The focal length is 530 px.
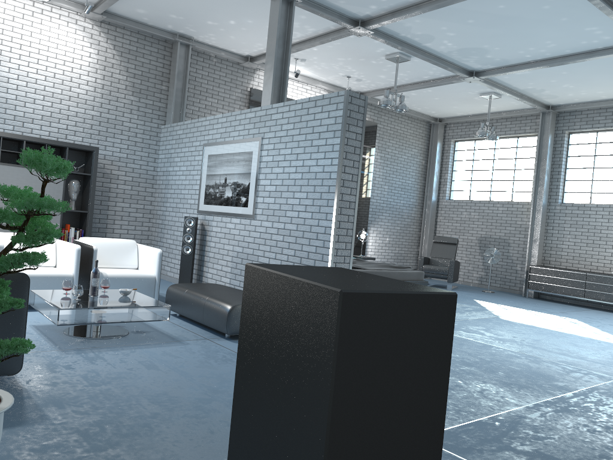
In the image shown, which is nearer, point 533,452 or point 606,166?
point 533,452

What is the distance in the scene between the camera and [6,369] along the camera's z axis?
312 cm

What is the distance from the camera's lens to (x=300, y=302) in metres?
0.59

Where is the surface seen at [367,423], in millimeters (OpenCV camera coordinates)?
(63, 198, 544)

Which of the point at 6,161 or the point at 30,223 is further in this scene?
the point at 6,161

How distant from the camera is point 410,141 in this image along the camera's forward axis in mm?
12944

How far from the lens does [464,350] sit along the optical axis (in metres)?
5.26

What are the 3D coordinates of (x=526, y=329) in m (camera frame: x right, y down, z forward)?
(2.87, 1.29, 6.92)

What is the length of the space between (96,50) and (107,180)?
200 cm

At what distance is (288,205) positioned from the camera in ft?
19.9

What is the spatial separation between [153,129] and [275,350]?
875 centimetres

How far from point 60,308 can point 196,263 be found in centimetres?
371

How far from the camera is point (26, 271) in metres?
5.19

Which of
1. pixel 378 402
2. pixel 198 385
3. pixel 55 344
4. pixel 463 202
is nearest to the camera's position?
pixel 378 402

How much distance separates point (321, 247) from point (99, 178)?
4.48 m

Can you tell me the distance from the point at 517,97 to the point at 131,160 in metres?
7.20

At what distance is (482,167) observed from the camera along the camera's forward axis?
12.6 meters

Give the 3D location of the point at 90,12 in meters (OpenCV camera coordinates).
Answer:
(-3.15, -3.17, 7.74)

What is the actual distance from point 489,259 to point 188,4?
27.6 feet

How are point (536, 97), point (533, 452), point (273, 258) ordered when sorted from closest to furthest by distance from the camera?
point (533, 452) < point (273, 258) < point (536, 97)

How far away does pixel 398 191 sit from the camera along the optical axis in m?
12.8

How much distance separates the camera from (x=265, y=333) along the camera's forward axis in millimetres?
656

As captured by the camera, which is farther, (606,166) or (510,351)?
(606,166)
